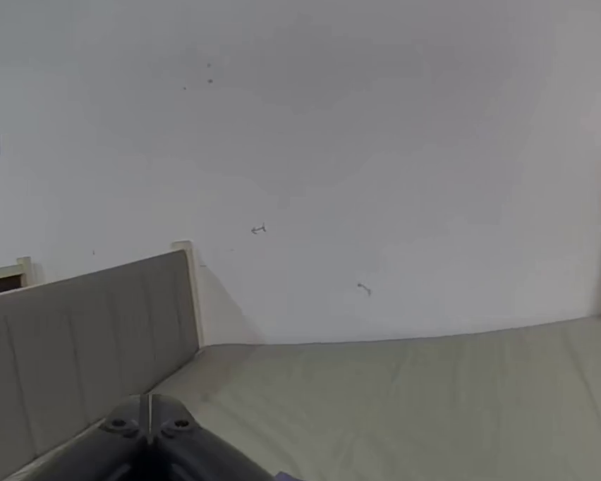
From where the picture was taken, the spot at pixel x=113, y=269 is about 941 mm away.
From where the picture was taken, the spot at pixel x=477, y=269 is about 1239 mm away.
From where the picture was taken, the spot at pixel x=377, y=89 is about 1244 mm away.
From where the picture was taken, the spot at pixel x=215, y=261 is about 1404 mm away.
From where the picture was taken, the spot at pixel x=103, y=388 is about 831 mm away.
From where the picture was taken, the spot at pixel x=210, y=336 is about 1438 mm away.
